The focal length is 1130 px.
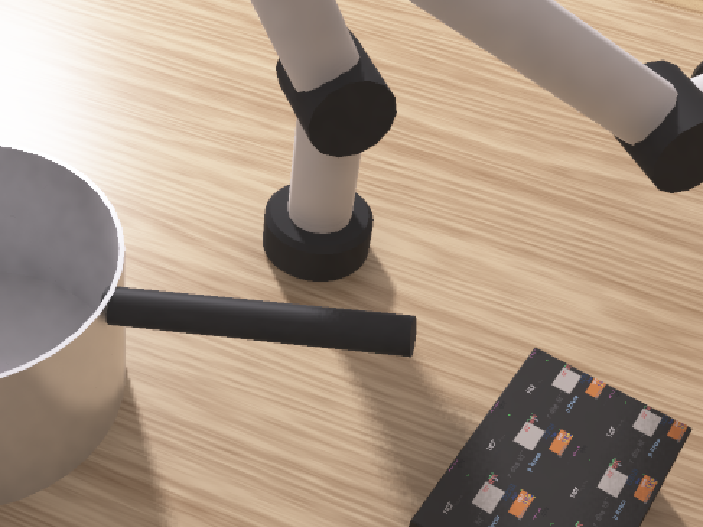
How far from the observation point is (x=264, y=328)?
596 millimetres

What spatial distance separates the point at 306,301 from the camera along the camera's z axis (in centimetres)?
78.6

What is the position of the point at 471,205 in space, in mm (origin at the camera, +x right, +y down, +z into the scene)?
(92, -44, 877)

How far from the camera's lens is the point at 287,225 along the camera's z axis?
2.580 feet

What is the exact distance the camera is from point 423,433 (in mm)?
716

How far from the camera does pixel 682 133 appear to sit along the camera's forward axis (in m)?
0.706

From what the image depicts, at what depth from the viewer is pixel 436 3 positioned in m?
0.637

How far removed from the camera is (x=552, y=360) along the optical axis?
68.7 cm

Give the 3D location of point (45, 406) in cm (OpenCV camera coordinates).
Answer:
(-16.6, 7.8, 60.3)

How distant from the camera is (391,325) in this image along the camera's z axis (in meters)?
0.583

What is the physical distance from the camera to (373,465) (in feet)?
2.277
